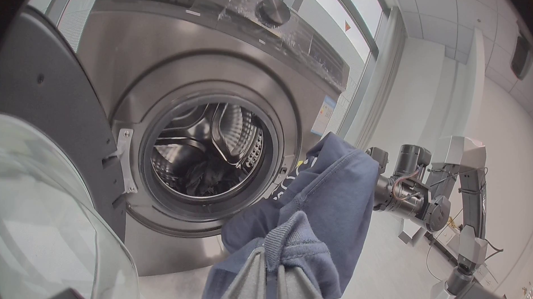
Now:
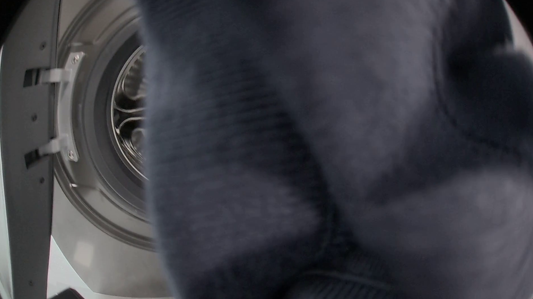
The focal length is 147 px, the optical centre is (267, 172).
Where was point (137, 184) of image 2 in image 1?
[173, 198]
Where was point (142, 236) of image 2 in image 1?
[178, 230]
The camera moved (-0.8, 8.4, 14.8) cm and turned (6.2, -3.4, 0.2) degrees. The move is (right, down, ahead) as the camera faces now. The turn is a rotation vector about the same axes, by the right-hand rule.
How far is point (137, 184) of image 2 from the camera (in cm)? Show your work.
In image 1: (173, 198)
Lens distortion: too large to triangulate
Depth by eye ≈ 19.3 cm
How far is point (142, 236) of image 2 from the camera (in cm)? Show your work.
In image 1: (178, 230)
Lens distortion: too large to triangulate
Depth by eye ≈ 18.5 cm
